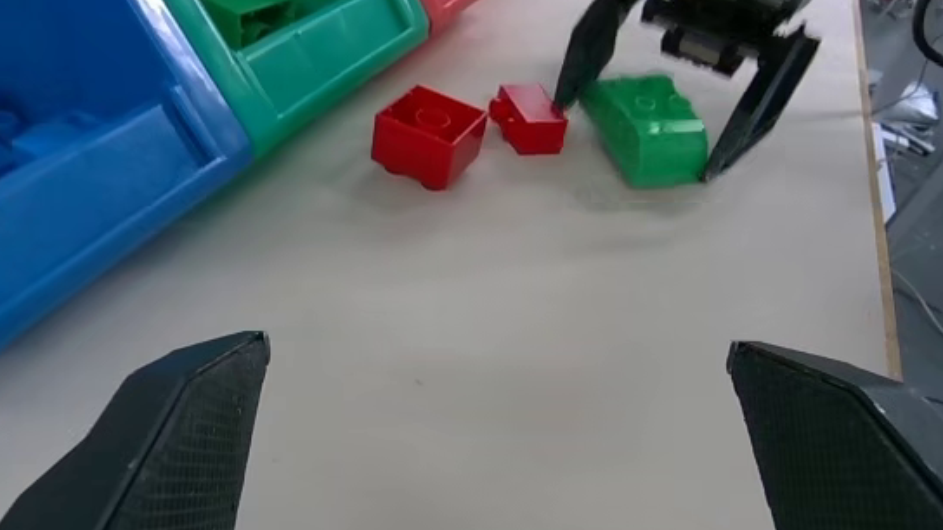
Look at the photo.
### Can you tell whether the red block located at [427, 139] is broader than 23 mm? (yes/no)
Yes.

